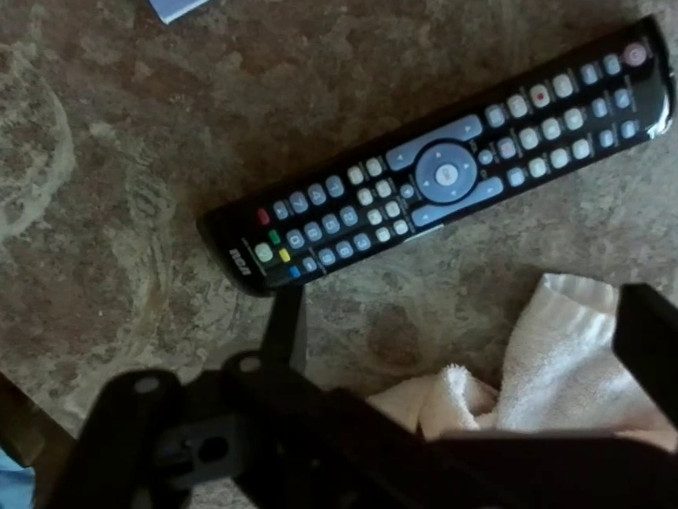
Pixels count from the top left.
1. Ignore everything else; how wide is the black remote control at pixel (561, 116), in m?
approx. 0.044 metres
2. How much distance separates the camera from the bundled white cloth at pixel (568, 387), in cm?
approx. 29.1 centimetres
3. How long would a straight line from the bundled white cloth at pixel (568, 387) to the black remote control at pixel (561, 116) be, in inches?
approx. 5.6 inches
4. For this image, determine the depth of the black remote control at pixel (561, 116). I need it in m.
approx. 0.229 metres
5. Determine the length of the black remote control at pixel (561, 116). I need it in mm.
approx. 199 millimetres
